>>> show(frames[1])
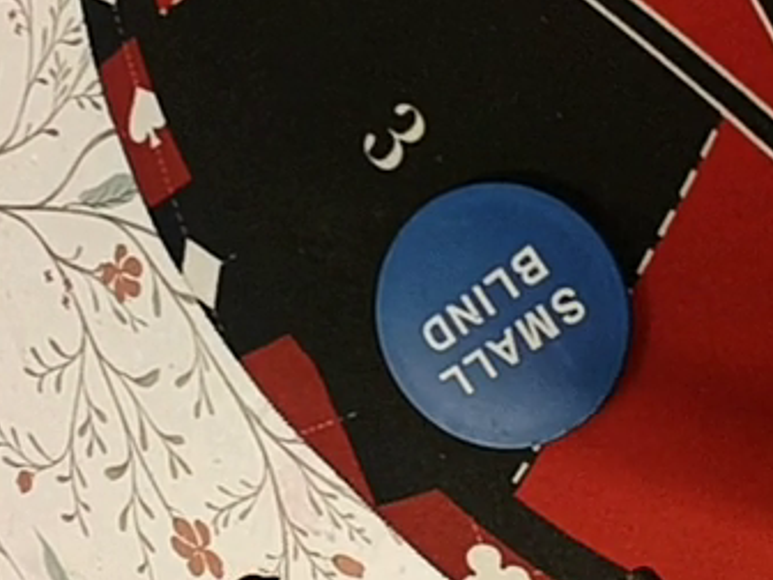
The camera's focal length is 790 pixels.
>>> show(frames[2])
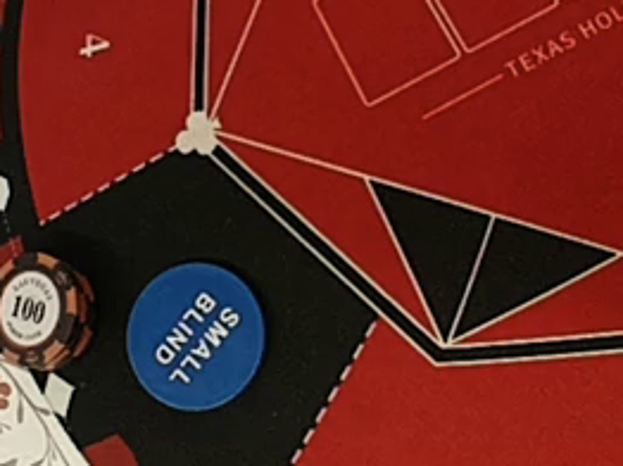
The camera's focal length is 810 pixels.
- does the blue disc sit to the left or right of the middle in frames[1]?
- right
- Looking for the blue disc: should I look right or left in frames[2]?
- left
